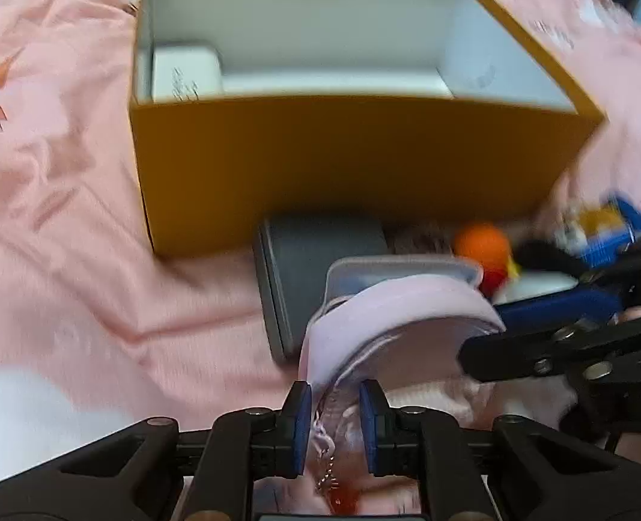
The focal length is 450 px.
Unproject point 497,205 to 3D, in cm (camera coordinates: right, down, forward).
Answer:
(13.1, -4.2, 31.4)

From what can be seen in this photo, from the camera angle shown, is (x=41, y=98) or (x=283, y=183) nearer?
(x=283, y=183)

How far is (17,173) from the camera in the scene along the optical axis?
9.85 inches

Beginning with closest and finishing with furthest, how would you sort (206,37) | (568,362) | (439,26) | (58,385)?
(568,362)
(58,385)
(206,37)
(439,26)

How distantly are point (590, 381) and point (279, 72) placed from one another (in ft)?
1.261

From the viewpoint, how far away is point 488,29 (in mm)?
356

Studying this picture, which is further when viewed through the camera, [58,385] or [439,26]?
[439,26]

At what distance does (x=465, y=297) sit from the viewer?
0.154 meters

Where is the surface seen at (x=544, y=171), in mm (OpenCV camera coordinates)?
(161, -66, 291)

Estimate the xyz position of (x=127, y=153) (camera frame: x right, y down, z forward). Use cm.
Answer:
(-14.2, -8.0, 30.2)

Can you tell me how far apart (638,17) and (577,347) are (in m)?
3.952

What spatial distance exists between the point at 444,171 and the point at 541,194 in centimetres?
10.8

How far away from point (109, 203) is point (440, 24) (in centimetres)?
35.4

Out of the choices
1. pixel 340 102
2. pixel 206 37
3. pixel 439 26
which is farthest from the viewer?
pixel 439 26

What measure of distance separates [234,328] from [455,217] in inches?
6.85

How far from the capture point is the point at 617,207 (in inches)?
9.62

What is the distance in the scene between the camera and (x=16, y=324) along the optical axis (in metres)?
0.159

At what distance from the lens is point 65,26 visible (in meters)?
0.384

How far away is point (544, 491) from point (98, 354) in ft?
0.617

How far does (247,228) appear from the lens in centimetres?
26.4

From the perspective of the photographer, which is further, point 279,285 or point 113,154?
point 113,154

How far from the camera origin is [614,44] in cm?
50.0

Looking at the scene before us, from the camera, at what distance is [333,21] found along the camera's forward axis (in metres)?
0.381
